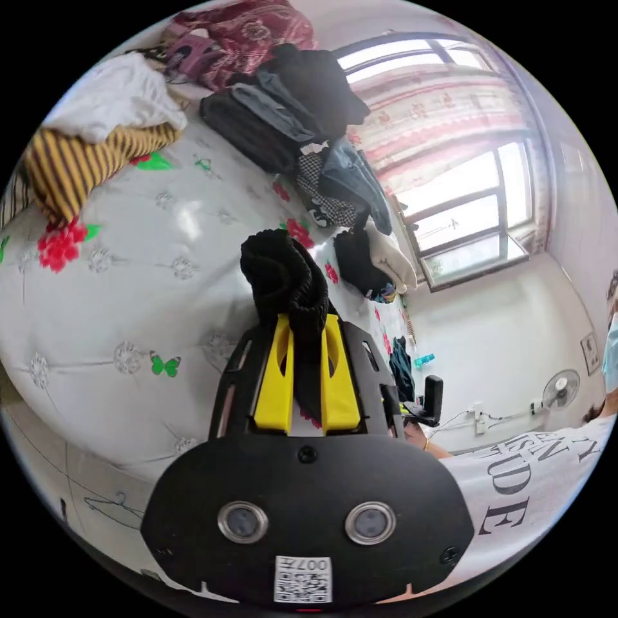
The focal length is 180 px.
Of pixel (282, 162) and pixel (293, 463), the one farther from the camera is pixel (282, 162).
Of the pair pixel (205, 347) and pixel (463, 345), the one farther out is pixel (463, 345).
Depth comparison of pixel (286, 458) and pixel (294, 151): the farther is pixel (294, 151).
